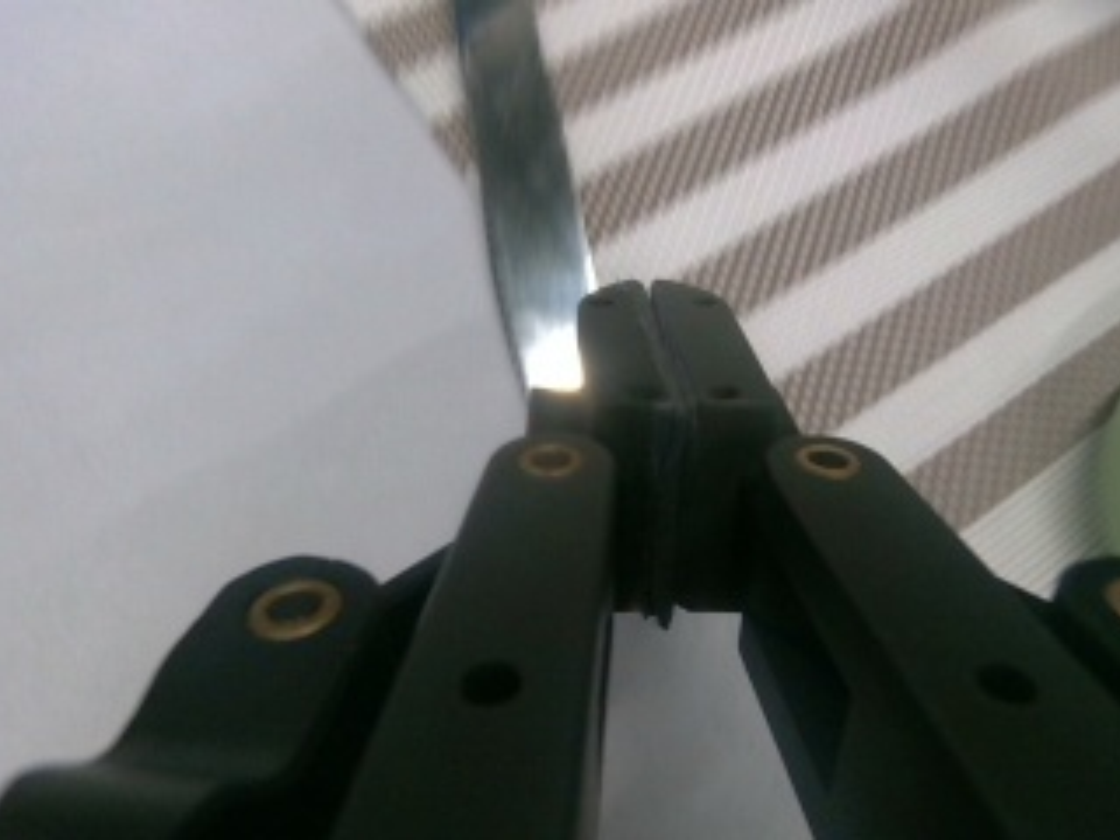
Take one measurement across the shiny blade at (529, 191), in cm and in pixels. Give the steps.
Real size ≈ 1.5 cm
Endpoints: (480, 202), (573, 183)
Size in the image = √((573 - 480)² + (202 - 183)²) = 95 px
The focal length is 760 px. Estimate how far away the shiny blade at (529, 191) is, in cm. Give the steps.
Depth = focal length × real size / size in the image = 760 × 1.5 / 95 = 12.0 cm
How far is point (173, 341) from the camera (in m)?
0.112
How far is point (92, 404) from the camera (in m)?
0.108
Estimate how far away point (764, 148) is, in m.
0.128
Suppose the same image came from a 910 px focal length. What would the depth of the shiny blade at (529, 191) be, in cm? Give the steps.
Depth = focal length × real size / size in the image = 910 × 1.5 / 95 = 14.4 cm
